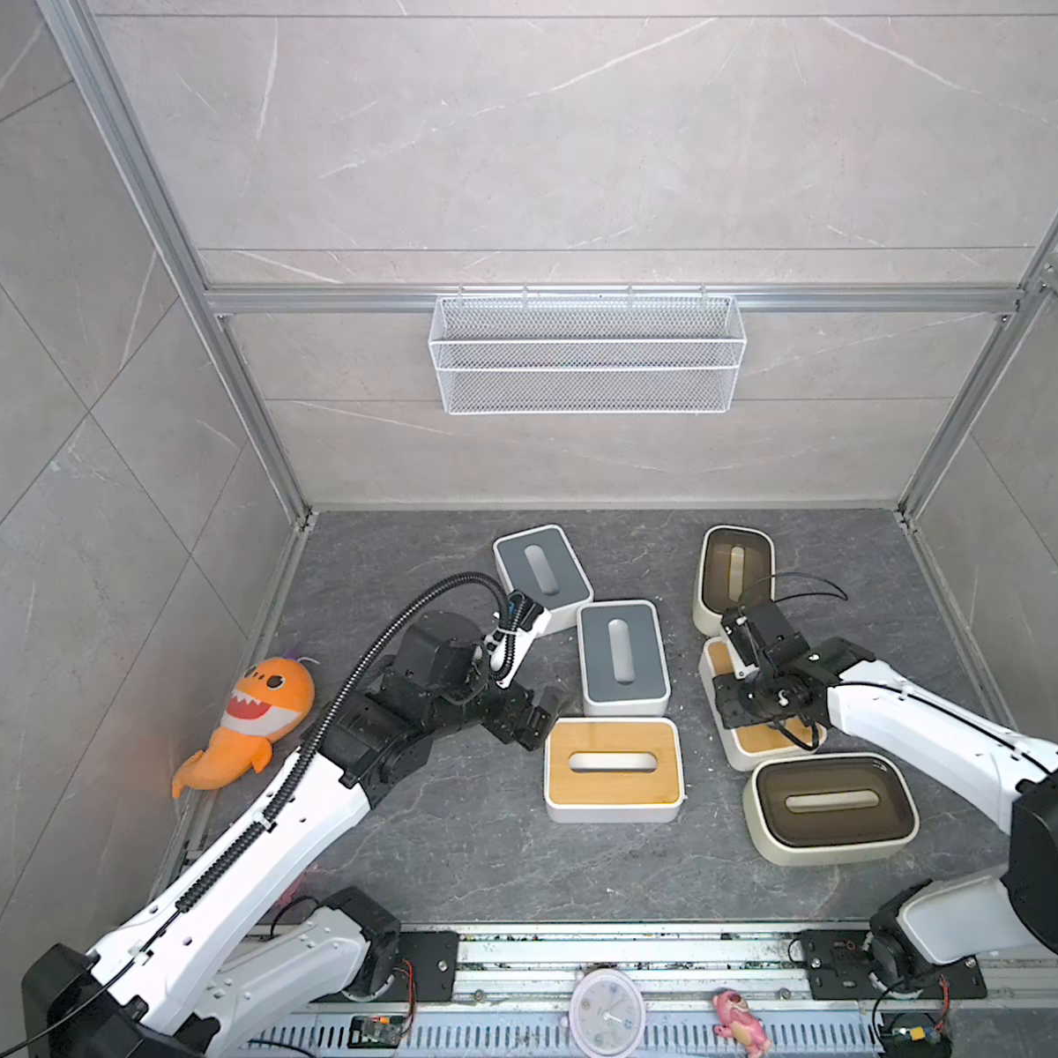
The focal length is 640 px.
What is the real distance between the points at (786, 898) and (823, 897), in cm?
4.7
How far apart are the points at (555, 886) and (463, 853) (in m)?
0.13
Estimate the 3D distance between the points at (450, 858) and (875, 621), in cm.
76.0
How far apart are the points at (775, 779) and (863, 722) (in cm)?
28.1
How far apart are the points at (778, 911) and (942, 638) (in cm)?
53.6
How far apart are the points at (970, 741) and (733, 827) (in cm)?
42.9
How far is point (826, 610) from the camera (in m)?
1.09
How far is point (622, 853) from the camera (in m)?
0.84
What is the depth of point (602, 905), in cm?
79.8
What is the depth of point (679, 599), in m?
1.10
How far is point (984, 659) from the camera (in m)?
1.08
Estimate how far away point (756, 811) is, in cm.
80.5
